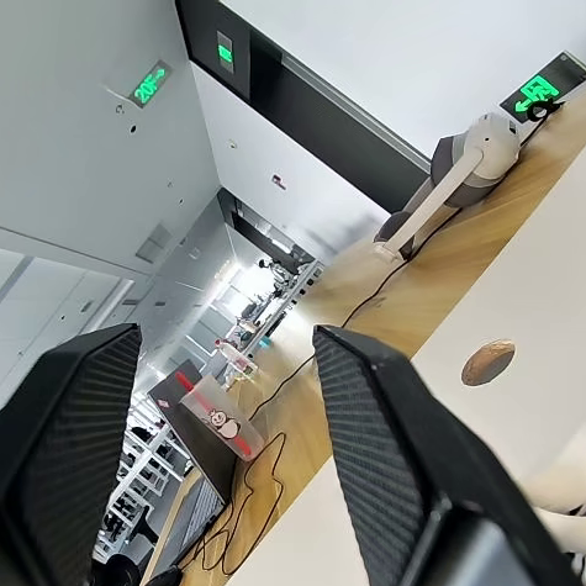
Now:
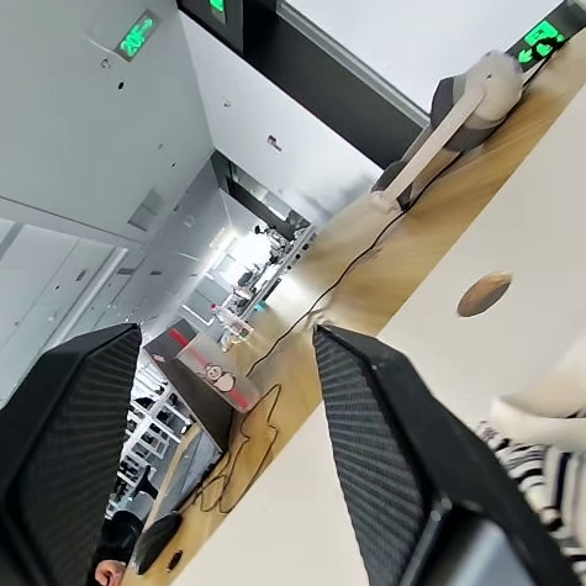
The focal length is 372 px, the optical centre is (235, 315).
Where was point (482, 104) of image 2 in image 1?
[481, 164]
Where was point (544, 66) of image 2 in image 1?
[541, 126]
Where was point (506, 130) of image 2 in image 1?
[505, 188]
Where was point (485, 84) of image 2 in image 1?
[483, 146]
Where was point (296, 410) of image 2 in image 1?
[302, 464]
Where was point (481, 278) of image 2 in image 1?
[485, 345]
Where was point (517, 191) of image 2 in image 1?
[517, 256]
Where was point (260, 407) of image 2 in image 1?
[265, 457]
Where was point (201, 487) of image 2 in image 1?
[203, 542]
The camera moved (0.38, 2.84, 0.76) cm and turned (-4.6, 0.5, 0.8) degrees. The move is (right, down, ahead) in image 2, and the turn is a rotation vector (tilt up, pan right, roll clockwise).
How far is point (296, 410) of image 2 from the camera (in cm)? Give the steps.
In image 1: (302, 464)
Lens distortion: small
Corrected for the turn = (302, 464) rotated by (4.6, -0.5, -0.8) degrees = (299, 429)
Parallax in y = 429 − 410 = 19 px
Pixels from centre = 429 − 315 = 114 px
Depth = (focal length × move down − pixels from centre × move ahead) / parallax = (372 × 2.84 − 114 × 0.76) / 19 = (1056.48 − 86.64) / 19 = 969.84 / 19 = 51.0 cm
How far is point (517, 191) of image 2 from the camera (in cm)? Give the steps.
In image 1: (517, 256)
Lens distortion: small
Corrected for the turn = (517, 256) rotated by (4.6, -0.5, -0.8) degrees = (515, 221)
Parallax in y = 221 − 191 = 30 px
Pixels from centre = 221 − 315 = -94 px
Depth = (focal length × move down − pixels from centre × move ahead) / parallax = (372 × 2.84 − (-94) × 0.76) / 30 = (1056.48 − (-71.44)) / 30 = 1127.92 / 30 = 37.6 cm
